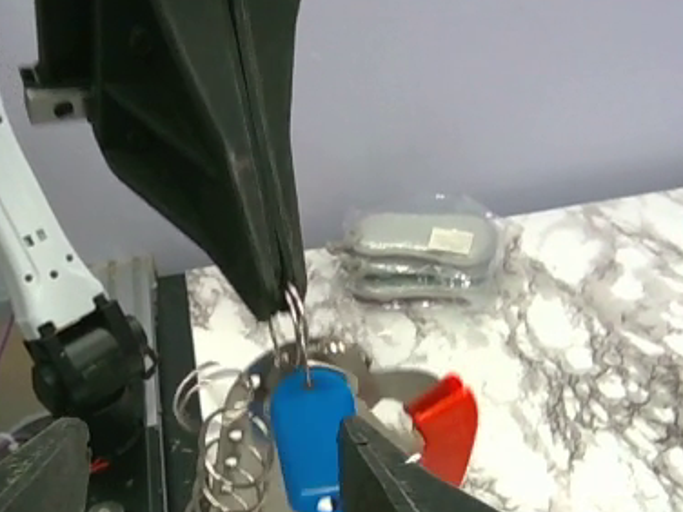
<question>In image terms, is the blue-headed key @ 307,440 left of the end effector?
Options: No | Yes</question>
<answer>No</answer>
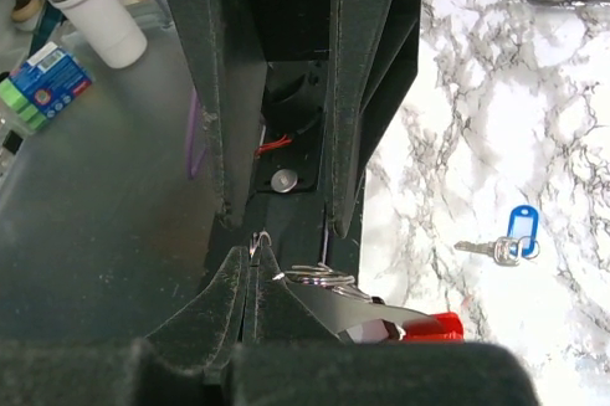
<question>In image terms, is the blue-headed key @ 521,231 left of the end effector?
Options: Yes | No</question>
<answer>No</answer>
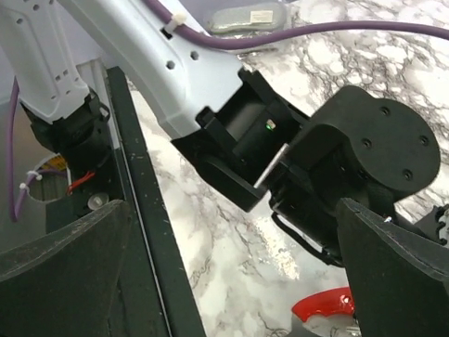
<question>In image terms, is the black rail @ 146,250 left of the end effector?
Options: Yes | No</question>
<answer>Yes</answer>
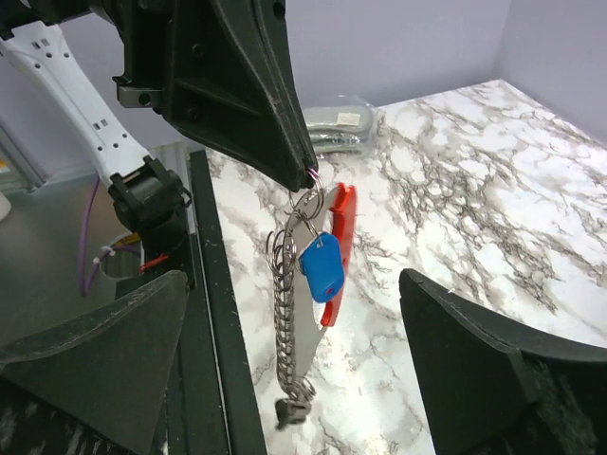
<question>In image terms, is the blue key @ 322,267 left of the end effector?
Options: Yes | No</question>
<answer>No</answer>
